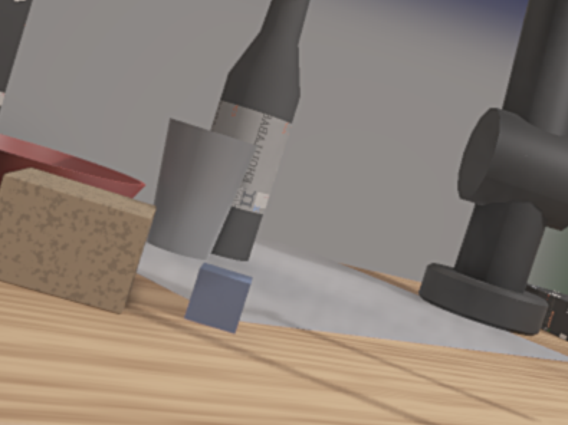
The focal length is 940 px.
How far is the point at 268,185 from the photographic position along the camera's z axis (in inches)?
29.24

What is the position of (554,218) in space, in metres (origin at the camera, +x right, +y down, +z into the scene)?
(0.251, 0.006, 0.858)

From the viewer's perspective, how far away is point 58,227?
0.411 meters

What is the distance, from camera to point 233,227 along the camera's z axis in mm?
730

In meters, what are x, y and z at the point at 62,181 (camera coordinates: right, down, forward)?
(-0.104, -0.014, 0.449)

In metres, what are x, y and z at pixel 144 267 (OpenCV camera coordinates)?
(-0.083, 0.033, 0.565)

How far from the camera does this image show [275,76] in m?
0.724

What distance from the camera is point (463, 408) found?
443mm

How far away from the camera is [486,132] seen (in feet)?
2.843

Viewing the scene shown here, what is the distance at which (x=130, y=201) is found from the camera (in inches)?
17.91

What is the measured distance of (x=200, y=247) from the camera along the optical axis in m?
0.673

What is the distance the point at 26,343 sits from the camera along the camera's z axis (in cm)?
32.8
